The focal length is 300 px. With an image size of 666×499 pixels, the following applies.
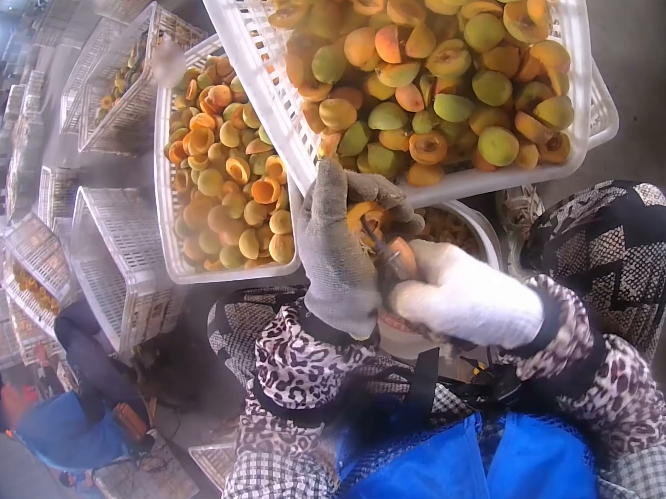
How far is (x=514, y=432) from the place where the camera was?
168mm

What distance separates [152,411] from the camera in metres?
0.92

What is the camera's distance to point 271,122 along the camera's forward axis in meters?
0.29

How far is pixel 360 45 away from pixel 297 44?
101 mm

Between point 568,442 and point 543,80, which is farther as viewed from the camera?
point 543,80

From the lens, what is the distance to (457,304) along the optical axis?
7.48 inches

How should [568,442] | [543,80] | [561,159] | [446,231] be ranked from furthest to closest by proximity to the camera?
[446,231] > [561,159] > [543,80] > [568,442]

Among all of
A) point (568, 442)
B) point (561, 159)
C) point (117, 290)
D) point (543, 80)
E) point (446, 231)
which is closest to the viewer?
point (568, 442)

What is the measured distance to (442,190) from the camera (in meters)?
0.33

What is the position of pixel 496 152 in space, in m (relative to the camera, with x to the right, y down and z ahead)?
(0.177, -0.108, 0.284)

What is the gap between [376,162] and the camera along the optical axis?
0.37 m

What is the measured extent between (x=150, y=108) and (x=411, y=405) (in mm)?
1027

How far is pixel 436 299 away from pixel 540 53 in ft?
0.92

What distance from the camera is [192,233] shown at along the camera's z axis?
58.3 centimetres

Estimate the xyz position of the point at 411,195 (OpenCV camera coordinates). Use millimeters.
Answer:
(91, -64, 345)

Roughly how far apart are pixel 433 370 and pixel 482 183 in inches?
10.05

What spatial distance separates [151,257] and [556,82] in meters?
1.04

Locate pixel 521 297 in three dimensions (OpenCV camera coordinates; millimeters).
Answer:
(133, 36, 184)

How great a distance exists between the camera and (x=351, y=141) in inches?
14.49

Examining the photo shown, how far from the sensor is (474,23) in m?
0.24

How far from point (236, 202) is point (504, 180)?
42.4 centimetres

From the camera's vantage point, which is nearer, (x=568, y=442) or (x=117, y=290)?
(x=568, y=442)
